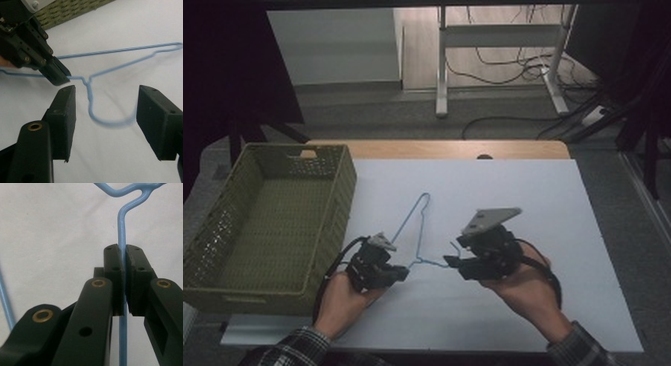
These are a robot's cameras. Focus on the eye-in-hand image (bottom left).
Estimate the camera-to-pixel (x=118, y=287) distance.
Its depth is about 6.9 cm.
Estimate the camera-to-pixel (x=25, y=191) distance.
Its depth is about 15.2 cm.
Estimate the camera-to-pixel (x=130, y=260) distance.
Its depth is about 7.9 cm.
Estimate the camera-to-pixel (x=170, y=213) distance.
Its depth is about 16.5 cm.
